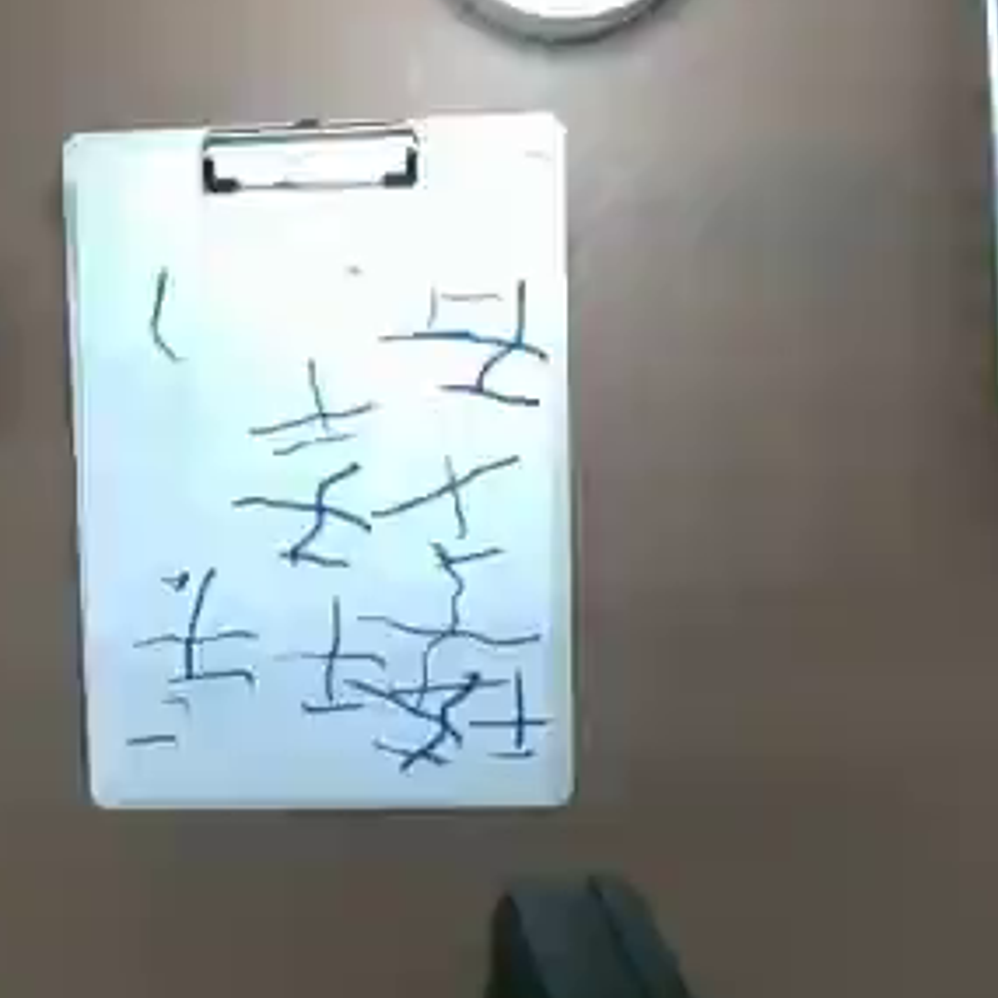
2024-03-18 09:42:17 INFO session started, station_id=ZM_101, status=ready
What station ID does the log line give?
The log line gives the station ID as ZM_101.
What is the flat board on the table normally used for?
It is normally used to hold sheets of paper steady while someone writes on them.
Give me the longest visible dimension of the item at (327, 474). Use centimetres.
30.9
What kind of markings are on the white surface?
Dark handwritten pen strokes
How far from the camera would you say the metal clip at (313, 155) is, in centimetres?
59.6
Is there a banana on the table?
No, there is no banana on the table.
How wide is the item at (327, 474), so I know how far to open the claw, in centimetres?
22.0
